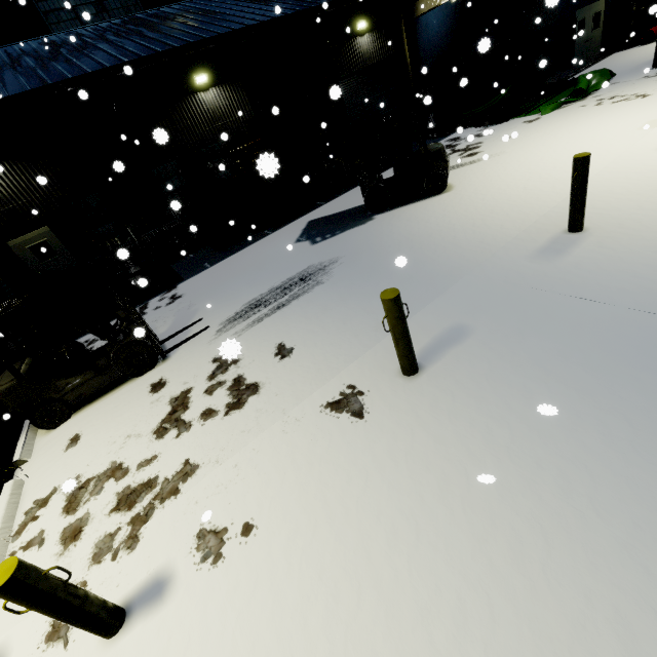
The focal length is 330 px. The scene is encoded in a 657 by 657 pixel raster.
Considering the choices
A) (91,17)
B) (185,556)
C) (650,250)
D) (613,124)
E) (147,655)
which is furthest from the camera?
(91,17)

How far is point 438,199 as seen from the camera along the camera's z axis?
9047 millimetres

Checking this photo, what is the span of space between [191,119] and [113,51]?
18.5ft

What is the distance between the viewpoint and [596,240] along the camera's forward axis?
195 inches

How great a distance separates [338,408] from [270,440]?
0.90 metres

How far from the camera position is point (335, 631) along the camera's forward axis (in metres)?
2.33

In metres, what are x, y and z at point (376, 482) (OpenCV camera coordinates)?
(0.45, 1.46, 3.10)

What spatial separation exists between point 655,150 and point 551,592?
346 inches

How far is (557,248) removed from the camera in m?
5.13

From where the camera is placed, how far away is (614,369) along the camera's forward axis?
127 inches

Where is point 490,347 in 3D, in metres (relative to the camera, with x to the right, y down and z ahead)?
(1.95, 0.23, 3.96)

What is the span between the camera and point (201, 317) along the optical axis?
315 inches

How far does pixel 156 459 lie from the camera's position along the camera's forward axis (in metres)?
4.57

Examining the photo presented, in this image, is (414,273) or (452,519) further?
(414,273)

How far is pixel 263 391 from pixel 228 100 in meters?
16.0

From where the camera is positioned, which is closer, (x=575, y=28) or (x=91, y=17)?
(x=91, y=17)

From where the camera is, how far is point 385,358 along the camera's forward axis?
4.42 meters

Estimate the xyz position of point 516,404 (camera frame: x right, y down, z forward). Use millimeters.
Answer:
(1867, 758, 3256)

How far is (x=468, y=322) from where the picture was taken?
14.5 feet

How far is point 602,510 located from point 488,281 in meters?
3.36

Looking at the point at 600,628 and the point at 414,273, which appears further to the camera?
the point at 414,273

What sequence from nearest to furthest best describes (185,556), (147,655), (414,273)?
1. (147,655)
2. (185,556)
3. (414,273)

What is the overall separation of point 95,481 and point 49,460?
1.56 metres
